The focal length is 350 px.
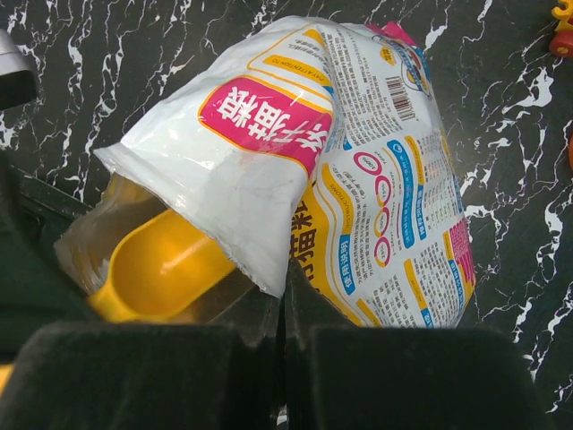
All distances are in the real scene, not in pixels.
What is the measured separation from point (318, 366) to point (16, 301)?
0.627 ft

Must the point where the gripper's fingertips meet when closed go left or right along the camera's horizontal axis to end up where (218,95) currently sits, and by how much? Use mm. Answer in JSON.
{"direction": "left", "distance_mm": 26}

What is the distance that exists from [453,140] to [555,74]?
11.7cm

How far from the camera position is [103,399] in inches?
1.16

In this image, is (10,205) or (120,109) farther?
(120,109)

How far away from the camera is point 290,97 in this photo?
0.143m

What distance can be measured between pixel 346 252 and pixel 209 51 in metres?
0.359

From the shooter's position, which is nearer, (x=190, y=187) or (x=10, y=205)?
(x=190, y=187)

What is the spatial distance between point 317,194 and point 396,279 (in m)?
0.067

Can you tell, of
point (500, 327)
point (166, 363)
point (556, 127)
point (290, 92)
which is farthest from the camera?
point (500, 327)

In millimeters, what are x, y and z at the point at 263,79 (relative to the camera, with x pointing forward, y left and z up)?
(147, 10, 58)

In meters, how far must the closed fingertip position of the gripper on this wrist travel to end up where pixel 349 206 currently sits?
0.039

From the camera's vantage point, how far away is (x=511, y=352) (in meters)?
0.032

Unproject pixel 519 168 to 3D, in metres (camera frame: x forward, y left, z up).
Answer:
(0.378, -0.253, 0.054)

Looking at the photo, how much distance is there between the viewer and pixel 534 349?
15.72 inches

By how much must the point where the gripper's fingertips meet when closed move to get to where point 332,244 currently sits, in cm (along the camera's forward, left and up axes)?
(0.2, -2.1, 0.9)

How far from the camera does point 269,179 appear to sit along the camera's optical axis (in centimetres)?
12.3

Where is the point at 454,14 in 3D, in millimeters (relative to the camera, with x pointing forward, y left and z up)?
(370, -178, 217)

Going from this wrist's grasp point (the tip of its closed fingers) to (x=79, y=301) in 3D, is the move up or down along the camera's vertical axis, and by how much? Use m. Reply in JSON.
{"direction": "down", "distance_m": 0.024}

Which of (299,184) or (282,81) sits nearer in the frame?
(299,184)

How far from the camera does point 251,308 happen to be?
90mm

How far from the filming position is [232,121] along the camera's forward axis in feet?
0.450

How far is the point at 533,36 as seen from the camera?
1.182 ft

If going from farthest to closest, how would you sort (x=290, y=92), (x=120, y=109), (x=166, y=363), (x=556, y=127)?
1. (x=120, y=109)
2. (x=556, y=127)
3. (x=290, y=92)
4. (x=166, y=363)

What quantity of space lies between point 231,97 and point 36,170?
46.6cm

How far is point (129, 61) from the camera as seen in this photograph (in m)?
0.436

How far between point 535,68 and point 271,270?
0.407m
